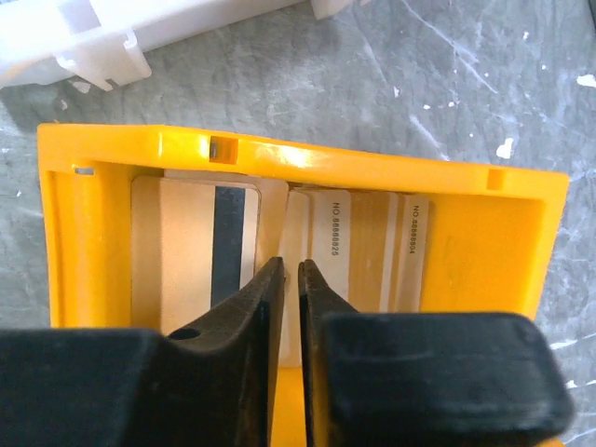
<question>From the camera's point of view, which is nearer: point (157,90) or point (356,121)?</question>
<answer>The nearer one is point (157,90).</answer>
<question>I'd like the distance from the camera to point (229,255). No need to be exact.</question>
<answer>The camera is 0.16 meters from point (229,255).</answer>
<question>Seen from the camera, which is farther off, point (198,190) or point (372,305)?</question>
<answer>Probably point (372,305).</answer>
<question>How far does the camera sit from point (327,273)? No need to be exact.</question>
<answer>About 0.17 meters.</answer>
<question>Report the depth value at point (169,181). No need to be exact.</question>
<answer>Point (169,181) sits about 0.15 meters away.</answer>
